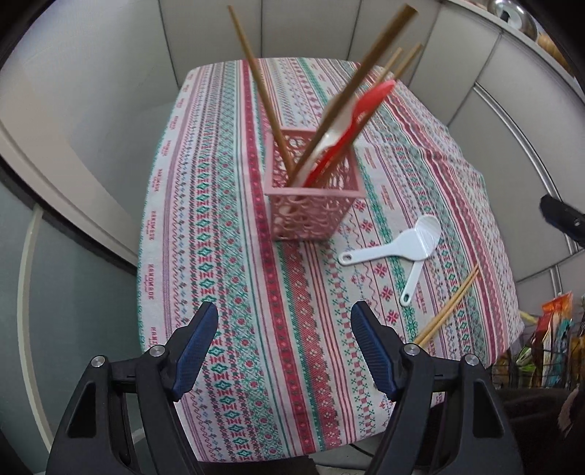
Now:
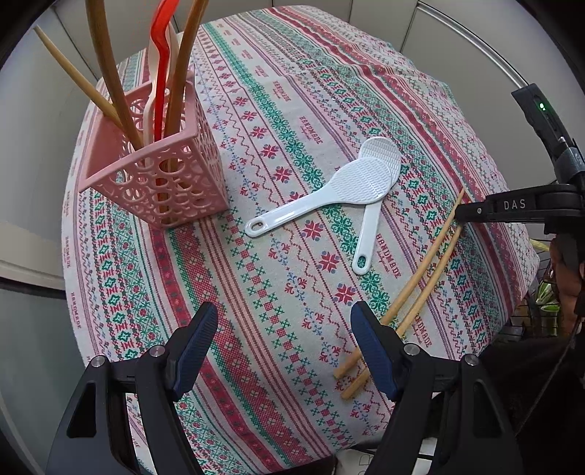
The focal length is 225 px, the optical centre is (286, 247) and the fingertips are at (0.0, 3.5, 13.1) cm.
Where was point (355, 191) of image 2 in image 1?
[410, 250]
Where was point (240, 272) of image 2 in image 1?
[329, 287]
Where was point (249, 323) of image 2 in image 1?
[328, 324]
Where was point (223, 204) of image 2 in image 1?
[328, 235]
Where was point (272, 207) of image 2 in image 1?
[357, 247]
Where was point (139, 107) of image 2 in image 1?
[292, 143]
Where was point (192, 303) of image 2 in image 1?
[288, 301]
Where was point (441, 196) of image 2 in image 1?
[460, 265]
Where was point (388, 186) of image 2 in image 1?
[430, 251]
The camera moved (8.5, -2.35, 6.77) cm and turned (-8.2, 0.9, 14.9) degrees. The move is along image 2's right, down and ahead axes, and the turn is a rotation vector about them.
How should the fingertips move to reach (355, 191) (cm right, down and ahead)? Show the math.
Match in image 1: (410, 250)
Lens distortion: too large to triangulate
Estimated depth ≈ 18.4 cm
Right of the camera ≈ 6.0 cm
Down from the camera ≈ -4.8 cm
From the fingertips = (right, down, depth) − fingertips = (6.0, -4.8, 18.4) − (0.0, 3.5, 13.1) = (6.0, -8.3, 5.3) cm
Between the fingers? no
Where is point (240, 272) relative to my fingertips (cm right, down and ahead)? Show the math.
Match in image 1: (329, 287)
Lens distortion: small
Without the rotation = (329, 287) rotated by (8.2, -0.9, -14.9) degrees = (329, 243)
Disparity in x = 329 − 240 = 89 px
Pixels from centre = 329 − 286 = 43 px
Depth = (focal length × move right − pixels from centre × move ahead) ÷ disparity = (225 × 8.5 − 43 × 6.77) ÷ 89 = (1912.5 − 291.11) ÷ 89 = 1621.39 ÷ 89 = 18.2 cm
Right of the camera = (x − centre x) × depth ÷ focal length = (240 − 286) × 18.2 ÷ 225 = -3.7 cm
Down from the camera = (y − centre y) × depth ÷ focal length = (272 − 247) × 18.2 ÷ 225 = 2.0 cm
From the fingertips = (right, down, depth) − fingertips = (-3.7, 2.0, 18.2) − (0.0, 3.5, 13.1) = (-3.7, -1.5, 5.1) cm
Between the fingers? no
